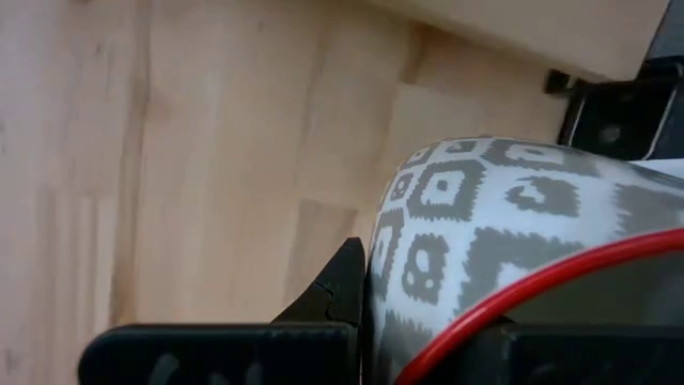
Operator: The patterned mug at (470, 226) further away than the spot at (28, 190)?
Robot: No
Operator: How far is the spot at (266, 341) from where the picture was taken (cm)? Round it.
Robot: ~3cm
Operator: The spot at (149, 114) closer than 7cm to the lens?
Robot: No
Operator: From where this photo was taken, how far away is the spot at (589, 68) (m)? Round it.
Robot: ~0.14m
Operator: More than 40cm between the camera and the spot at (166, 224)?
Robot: No
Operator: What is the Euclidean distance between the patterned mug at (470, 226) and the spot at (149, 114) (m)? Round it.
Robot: ~0.17m
